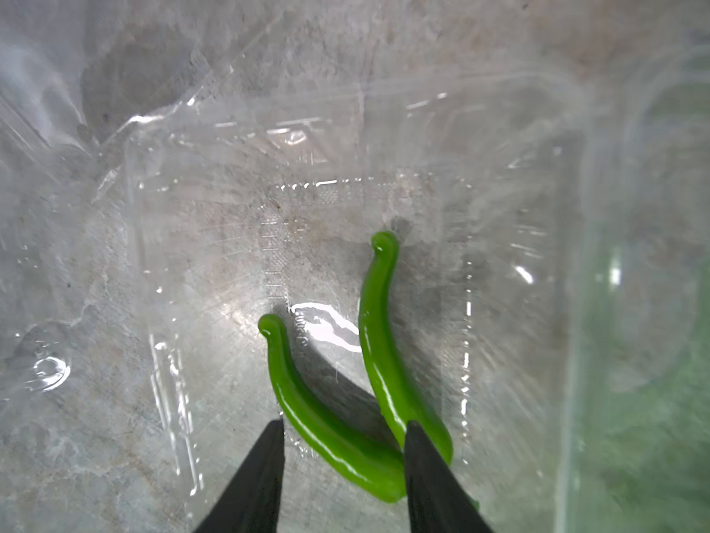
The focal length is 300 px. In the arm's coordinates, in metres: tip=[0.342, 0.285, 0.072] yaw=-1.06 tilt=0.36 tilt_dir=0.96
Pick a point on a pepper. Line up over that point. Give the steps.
Pepper: at (369, 463)
Going straight down, the gripper lands at: (367, 380)
Gap right in the image ≈ 0.001 m
Gap up in the image ≈ -0.039 m
Image right, in the arm's axes = (cos(yaw), sin(yaw)) = (cos(-1.06), sin(-1.06)) = (0.489, -0.872)
Image up, in the arm's axes = (-sin(yaw), cos(yaw)) = (0.872, 0.489)
Move = gap right × image right + gap up × image up = 0.001 × (0.489, -0.872) + (-0.039) × (0.872, 0.489) = (-0.034, -0.020) m
Target = tip + move = (0.342, 0.285) + (-0.034, -0.020) = (0.308, 0.265) m
Length of the move = √((-0.034)² + (-0.020)²) = 0.039 m
Already lined up (within 0.02 m)? 0.039 ≥ 0.02, so no
